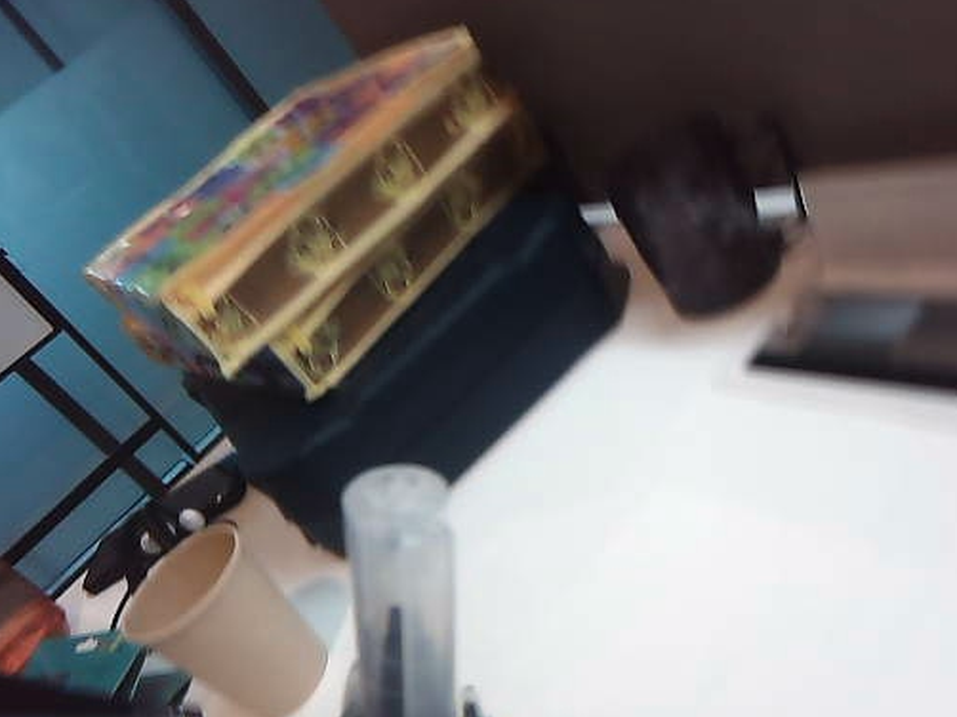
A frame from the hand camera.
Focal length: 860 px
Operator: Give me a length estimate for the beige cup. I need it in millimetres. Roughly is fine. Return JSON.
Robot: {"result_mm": 111}
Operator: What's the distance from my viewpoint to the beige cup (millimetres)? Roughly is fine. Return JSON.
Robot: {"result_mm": 432}
